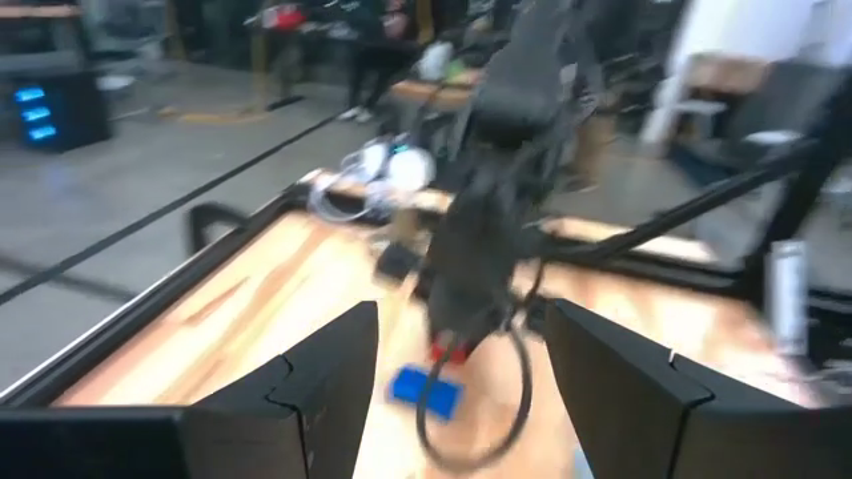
Can you tell me the distance from the gripper's fingers to the blue block? Give it in centimeters.

32.6 cm.

